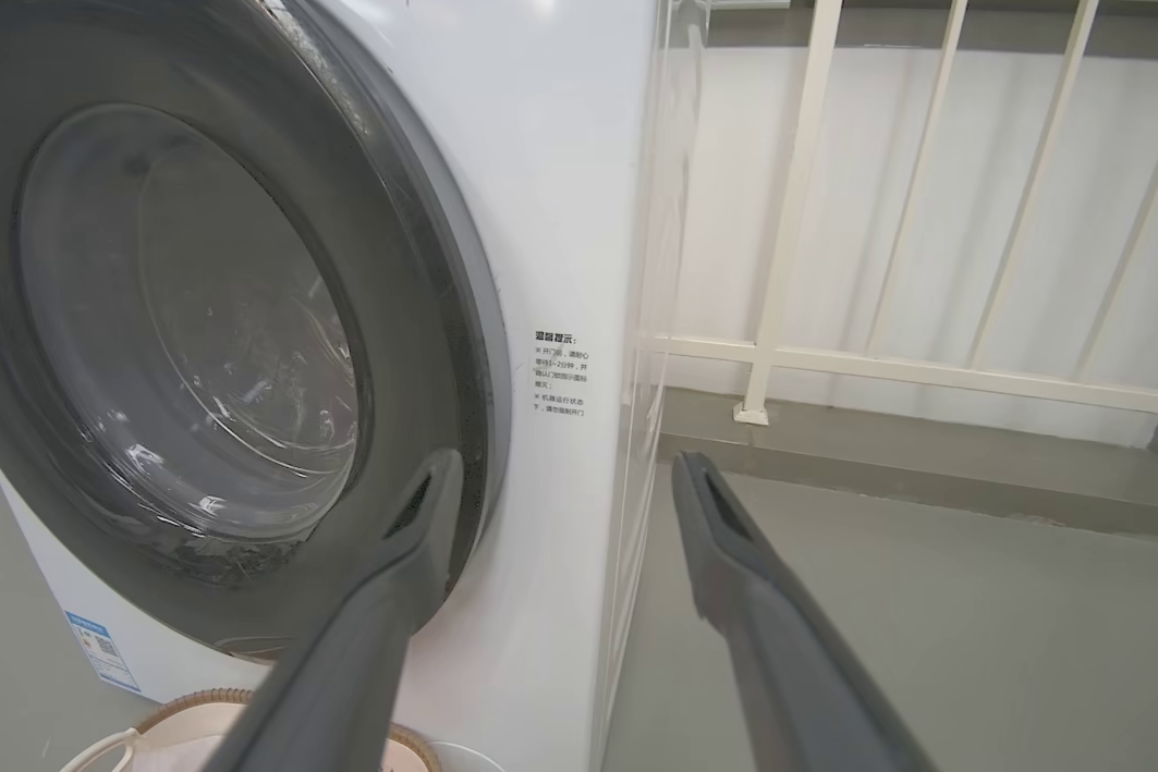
- How wide is the grey warning sticker at [558, 354] where the fingers would close on it?
- 1.3 inches.
- the depth at the grey warning sticker at [558, 354]?
- 11.7 inches.
- Need the grey warning sticker at [558, 354]'s length.
- 1.9 inches.
